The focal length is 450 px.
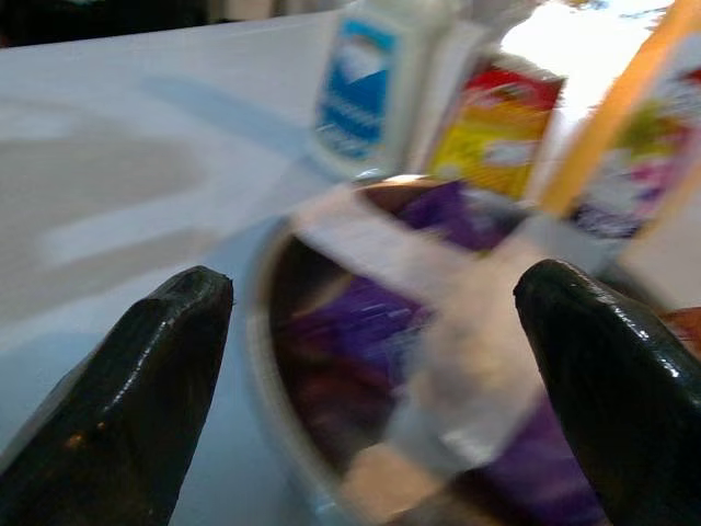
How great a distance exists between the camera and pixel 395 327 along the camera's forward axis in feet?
0.441

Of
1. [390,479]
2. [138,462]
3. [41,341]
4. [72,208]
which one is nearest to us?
[138,462]

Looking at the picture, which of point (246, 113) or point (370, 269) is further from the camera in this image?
point (246, 113)

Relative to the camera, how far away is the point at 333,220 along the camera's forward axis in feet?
0.552

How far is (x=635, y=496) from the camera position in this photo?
2.47 inches

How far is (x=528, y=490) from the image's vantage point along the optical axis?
0.354ft

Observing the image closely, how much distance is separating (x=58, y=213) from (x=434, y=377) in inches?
6.73

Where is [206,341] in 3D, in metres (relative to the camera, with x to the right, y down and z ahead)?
(-0.026, 0.015, 0.081)

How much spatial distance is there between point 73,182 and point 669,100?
0.824ft

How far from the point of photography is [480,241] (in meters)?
0.173

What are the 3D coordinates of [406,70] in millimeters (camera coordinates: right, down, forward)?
(27, -87, 201)

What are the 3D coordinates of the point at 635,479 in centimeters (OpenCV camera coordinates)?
(4.2, 3.2, 6.2)

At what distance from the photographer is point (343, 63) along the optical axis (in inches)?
8.28

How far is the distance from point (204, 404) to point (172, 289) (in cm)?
2.2

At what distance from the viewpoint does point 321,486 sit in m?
0.104

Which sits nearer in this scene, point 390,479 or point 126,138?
point 390,479

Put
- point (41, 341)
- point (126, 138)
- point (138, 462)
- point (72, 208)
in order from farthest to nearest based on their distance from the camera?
point (126, 138) → point (72, 208) → point (41, 341) → point (138, 462)

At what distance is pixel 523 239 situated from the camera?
0.591 ft

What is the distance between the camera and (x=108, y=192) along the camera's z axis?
0.671 feet

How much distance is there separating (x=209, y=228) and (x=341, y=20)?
0.116 metres

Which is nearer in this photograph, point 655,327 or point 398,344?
point 655,327

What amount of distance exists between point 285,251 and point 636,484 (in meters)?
0.118

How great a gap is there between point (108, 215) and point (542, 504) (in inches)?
7.64
